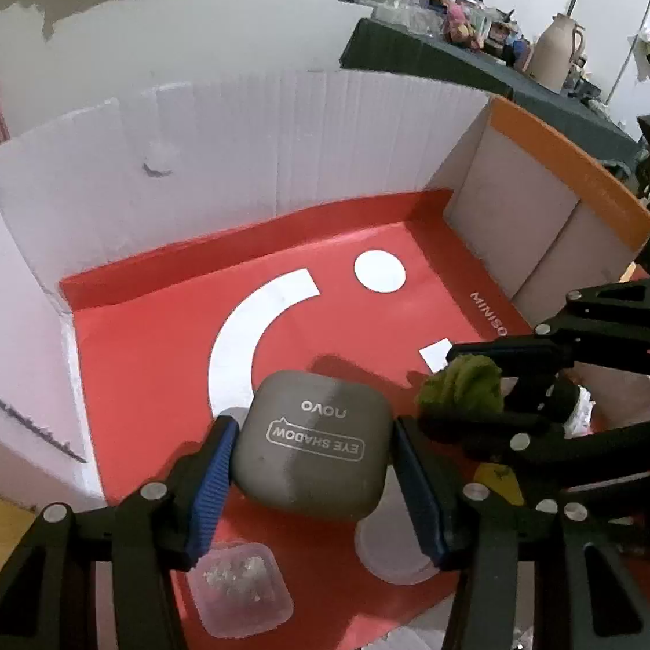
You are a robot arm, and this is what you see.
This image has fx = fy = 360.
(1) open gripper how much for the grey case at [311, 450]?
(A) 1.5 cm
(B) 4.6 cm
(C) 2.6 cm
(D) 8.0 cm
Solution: B
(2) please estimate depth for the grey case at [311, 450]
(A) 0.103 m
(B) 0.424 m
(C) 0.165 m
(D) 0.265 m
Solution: A
